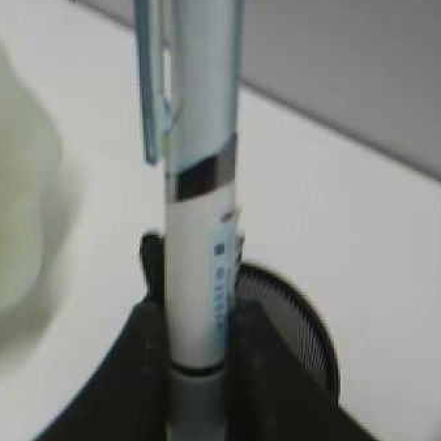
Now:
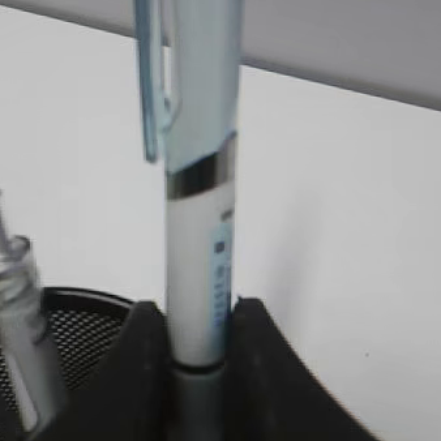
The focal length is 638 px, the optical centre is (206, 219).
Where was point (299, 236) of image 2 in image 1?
[321, 245]
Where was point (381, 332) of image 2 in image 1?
[364, 313]
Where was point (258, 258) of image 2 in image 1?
[294, 255]
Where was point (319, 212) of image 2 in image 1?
[335, 231]
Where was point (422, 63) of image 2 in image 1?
[417, 146]
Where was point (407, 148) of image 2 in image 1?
[398, 199]
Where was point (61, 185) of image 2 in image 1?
hidden
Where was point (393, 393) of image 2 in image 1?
[365, 351]
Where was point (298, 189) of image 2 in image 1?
[324, 214]
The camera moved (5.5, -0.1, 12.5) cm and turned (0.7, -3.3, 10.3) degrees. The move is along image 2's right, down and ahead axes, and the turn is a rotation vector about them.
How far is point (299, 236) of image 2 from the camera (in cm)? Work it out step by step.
Same point in image 1: (321, 245)
Lens distortion: small
With the camera's turn undone = (321, 245) rotated by (-0.7, 3.3, -10.3) degrees = (363, 229)
Disparity in x = 363 - 299 = 64 px
Pixels from centre = 363 - 206 = 157 px
Depth = (focal length * move right - pixels from centre * move ahead) / disparity = (638 * 5.5 - 157 * 12.5) / 64 = (3509 - 1962.5) / 64 = 1546.5 / 64 = 24.2 cm
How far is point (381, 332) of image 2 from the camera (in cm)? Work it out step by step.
Same point in image 1: (364, 313)
Lens distortion: small
With the camera's turn undone = (364, 313) rotated by (-0.7, 3.3, -10.3) degrees = (419, 289)
Disparity in y = 289 - 332 = -43 px
Pixels from centre = 289 - 219 = 70 px
Depth = (focal length * move down - pixels from centre * move ahead) / disparity = (638 * (-0.1) - 70 * 12.5) / (-43) = (-63.8 - 875) / (-43) = -938.8 / (-43) = 21.8 cm
